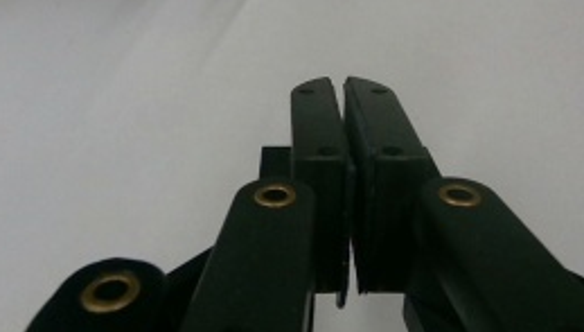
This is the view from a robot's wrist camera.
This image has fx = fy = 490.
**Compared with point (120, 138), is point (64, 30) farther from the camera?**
Yes.

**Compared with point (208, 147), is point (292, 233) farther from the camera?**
No.

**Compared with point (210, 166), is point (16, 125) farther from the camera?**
Yes.

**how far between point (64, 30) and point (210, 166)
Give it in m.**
~0.106 m.

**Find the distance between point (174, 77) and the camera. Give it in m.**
~0.192 m.

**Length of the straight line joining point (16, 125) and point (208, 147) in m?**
~0.085 m.

